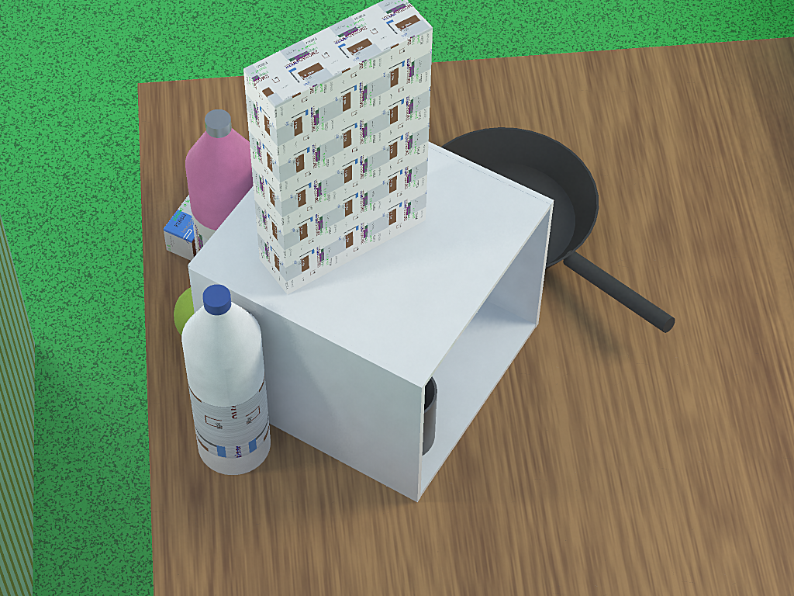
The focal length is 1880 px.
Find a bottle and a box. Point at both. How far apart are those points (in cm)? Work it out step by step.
Bottle: at (226, 384), depth ≈ 208.8 cm
Box: at (340, 140), depth ≈ 194.1 cm
Offset in the image plane ≈ 28.9 cm
Depth offset = 208.8 − 194.1 = 14.7 cm
Total distance = √(offset in the image plane² + depth offset²) = √(28.9² + 14.7²) = 32.4 cm
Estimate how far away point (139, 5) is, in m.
3.559
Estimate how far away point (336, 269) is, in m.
2.116
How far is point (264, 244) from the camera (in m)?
2.078
